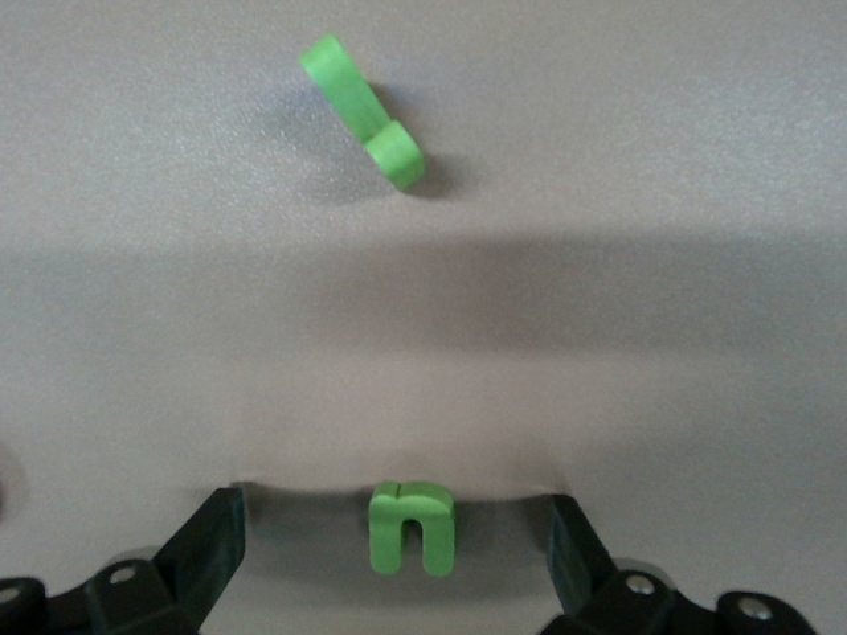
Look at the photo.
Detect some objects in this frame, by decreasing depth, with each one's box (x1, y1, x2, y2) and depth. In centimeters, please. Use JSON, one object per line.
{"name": "green plastic piece", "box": [369, 482, 455, 577], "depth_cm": 13.6}
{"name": "green plastic piece", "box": [300, 34, 425, 189], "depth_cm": 9.9}

